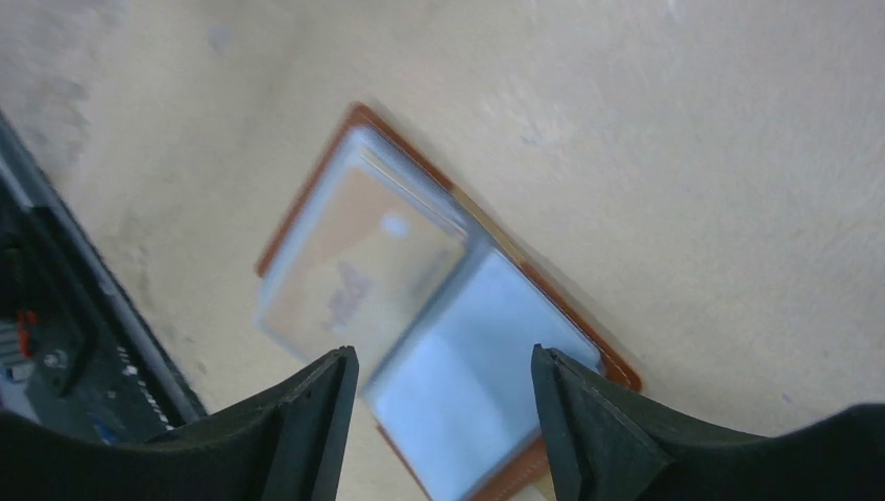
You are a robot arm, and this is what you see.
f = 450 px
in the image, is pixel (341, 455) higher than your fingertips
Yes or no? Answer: No
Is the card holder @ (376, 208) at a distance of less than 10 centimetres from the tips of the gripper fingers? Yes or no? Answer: Yes
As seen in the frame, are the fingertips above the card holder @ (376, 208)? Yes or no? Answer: No
